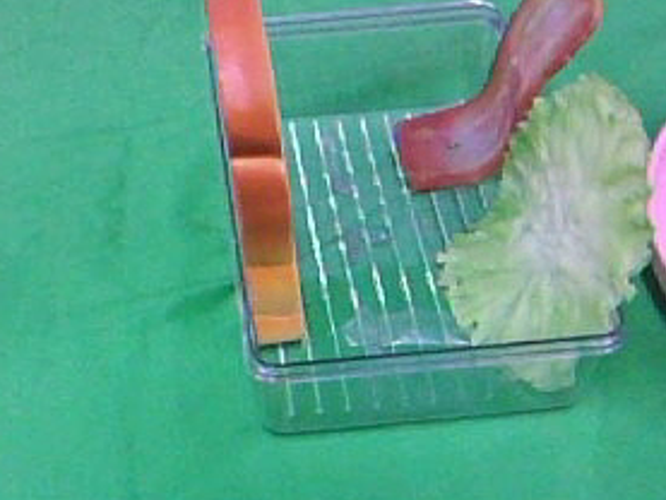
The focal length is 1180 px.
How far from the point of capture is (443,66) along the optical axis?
558 millimetres

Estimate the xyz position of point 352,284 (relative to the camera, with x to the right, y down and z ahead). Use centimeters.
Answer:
(0.8, 1.4, 49.2)

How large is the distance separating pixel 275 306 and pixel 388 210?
0.375 ft

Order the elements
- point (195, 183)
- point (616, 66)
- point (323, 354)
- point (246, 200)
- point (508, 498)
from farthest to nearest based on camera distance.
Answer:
point (616, 66), point (195, 183), point (323, 354), point (508, 498), point (246, 200)

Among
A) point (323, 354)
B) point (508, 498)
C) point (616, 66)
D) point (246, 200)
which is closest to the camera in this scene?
point (246, 200)

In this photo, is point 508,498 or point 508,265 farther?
point 508,265

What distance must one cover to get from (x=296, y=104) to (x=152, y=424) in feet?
0.600

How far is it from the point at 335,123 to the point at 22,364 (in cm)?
18.8

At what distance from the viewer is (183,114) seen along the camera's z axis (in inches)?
21.93

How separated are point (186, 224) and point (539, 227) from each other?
0.148 metres

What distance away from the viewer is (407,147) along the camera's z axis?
541mm

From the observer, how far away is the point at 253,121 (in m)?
0.389

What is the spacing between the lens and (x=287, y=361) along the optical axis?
0.435m

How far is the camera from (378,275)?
1.629 feet

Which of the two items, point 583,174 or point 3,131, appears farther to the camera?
point 3,131

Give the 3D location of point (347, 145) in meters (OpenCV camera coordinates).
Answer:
(0.006, -0.048, 0.547)

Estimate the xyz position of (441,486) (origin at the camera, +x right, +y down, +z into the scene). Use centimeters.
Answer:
(3.9, 8.6, 43.4)

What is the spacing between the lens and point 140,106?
0.558 meters

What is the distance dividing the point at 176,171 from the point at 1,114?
9.3 centimetres

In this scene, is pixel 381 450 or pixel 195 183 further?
pixel 195 183

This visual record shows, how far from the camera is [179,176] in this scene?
53.0 centimetres

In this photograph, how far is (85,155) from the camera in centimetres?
53.6

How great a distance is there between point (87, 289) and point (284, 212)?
0.400 ft
